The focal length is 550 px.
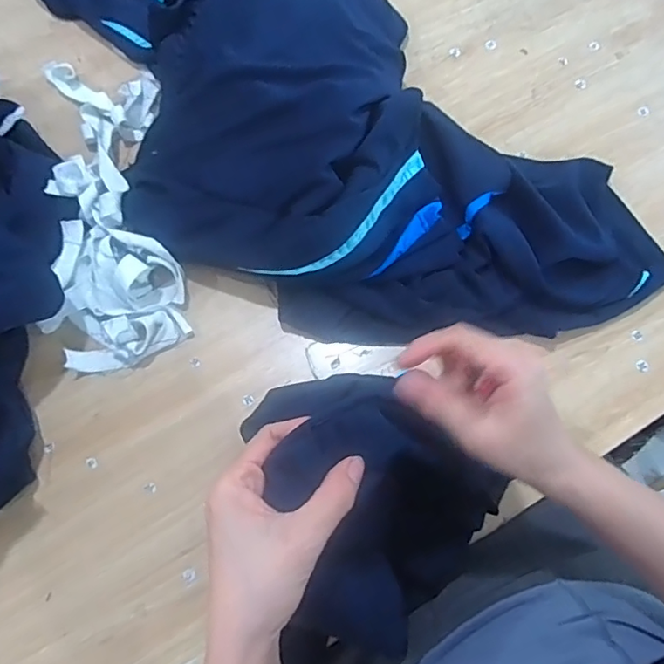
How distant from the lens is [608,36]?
62.8cm

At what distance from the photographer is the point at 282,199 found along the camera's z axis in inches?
19.32

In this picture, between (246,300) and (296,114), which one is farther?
(246,300)

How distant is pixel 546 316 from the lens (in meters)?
0.510

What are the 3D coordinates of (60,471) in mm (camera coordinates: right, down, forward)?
(-250, 130, 531)

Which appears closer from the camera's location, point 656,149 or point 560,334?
point 560,334

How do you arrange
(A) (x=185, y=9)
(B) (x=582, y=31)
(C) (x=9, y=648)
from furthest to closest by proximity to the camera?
1. (B) (x=582, y=31)
2. (A) (x=185, y=9)
3. (C) (x=9, y=648)

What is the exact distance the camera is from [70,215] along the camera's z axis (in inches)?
22.87

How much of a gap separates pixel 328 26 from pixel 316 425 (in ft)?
1.431

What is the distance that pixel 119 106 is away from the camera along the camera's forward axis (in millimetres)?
634

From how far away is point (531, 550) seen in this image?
445mm

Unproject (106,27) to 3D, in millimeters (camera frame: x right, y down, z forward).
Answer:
(-263, -359, 663)

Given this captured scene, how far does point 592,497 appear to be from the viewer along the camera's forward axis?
31.8 centimetres

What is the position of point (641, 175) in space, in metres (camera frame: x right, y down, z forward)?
(0.338, -0.170, 0.567)

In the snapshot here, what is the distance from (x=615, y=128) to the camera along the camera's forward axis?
58.8 cm

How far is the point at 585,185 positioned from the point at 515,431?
345mm

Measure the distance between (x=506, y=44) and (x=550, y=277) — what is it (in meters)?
0.325

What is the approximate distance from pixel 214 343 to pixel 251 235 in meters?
0.122

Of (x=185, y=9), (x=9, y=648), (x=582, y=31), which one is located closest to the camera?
(x=9, y=648)

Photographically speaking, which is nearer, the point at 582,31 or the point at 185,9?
the point at 185,9

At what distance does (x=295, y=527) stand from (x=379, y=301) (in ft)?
0.927

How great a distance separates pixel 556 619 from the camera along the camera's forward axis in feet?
1.193

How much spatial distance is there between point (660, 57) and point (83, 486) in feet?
2.555
